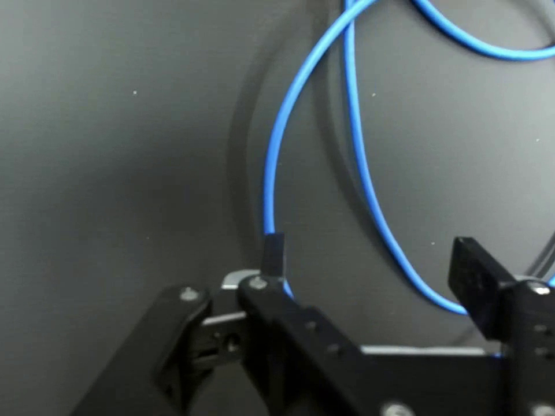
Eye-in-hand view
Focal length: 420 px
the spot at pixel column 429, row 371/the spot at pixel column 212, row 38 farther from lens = spot at pixel column 212, row 38
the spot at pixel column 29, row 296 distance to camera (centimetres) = 20
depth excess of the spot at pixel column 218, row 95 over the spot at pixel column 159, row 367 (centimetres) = 13
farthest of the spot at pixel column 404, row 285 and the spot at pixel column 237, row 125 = spot at pixel column 404, row 285
